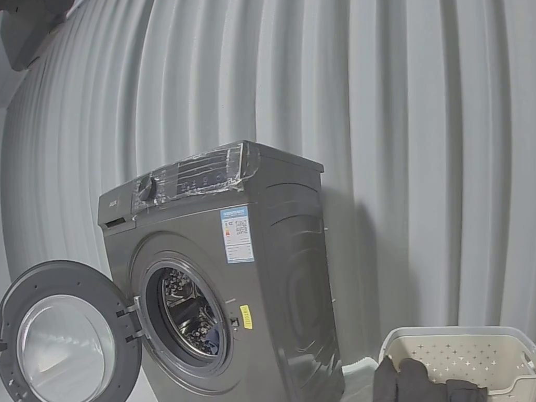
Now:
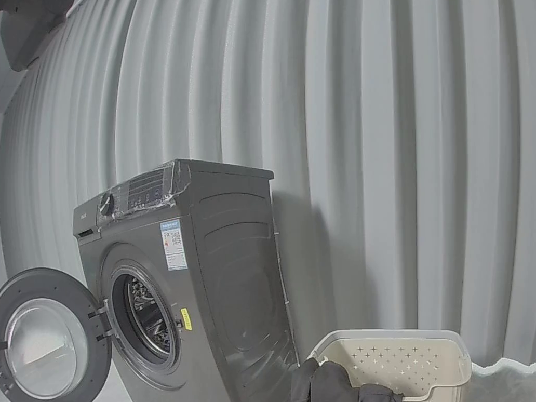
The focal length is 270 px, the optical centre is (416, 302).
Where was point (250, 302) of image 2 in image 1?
[306, 299]
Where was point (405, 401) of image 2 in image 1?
[489, 394]
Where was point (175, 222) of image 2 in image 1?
[241, 209]
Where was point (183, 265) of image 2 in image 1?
[248, 257]
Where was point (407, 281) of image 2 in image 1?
[452, 279]
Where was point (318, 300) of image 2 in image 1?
[358, 298]
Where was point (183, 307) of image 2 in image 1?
[242, 304]
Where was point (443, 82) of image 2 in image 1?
[491, 86]
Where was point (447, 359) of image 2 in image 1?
[508, 355]
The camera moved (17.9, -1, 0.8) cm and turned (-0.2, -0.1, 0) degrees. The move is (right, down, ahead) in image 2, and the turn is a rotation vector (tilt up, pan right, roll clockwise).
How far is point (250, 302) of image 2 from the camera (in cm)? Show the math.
In image 1: (306, 299)
Lens distortion: too large to triangulate
Estimated depth ≈ 71.2 cm
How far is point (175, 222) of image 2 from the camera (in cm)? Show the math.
In image 1: (241, 209)
Lens distortion: too large to triangulate
Estimated depth ≈ 44.6 cm
